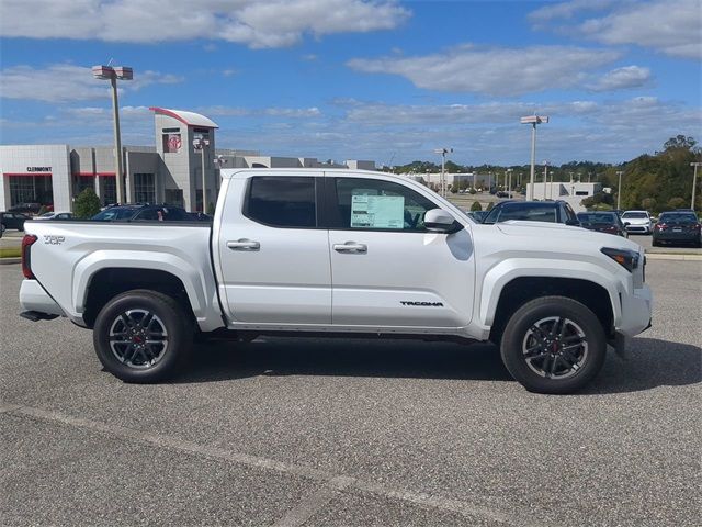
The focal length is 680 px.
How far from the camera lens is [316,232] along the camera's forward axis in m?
5.93

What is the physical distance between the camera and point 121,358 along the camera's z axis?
6.09 m

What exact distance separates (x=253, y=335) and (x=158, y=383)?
0.95 metres

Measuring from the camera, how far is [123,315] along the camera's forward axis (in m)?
6.07

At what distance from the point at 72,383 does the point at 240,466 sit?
2600 mm

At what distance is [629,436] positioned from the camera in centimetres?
481

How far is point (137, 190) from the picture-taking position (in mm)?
61531

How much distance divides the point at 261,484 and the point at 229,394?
1847 millimetres

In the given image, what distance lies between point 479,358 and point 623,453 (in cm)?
264

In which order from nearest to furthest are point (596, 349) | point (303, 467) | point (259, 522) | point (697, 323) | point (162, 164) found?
1. point (259, 522)
2. point (303, 467)
3. point (596, 349)
4. point (697, 323)
5. point (162, 164)

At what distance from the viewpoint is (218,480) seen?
162 inches

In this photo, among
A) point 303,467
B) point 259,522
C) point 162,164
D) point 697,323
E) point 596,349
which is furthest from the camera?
point 162,164

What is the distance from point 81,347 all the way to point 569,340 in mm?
5199

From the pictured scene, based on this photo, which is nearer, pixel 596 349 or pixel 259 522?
pixel 259 522

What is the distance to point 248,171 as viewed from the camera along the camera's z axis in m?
6.24

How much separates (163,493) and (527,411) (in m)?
2.87

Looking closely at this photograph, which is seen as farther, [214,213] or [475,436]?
[214,213]

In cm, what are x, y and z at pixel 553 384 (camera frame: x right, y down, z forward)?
(171, 103, 572)

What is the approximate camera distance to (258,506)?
12.4ft

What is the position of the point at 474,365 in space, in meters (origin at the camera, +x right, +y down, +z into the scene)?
(1.24, 1.02, 6.82)

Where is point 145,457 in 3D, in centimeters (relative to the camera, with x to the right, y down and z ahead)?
(-135, 127, 445)

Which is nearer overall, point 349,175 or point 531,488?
point 531,488

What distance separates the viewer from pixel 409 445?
465 centimetres
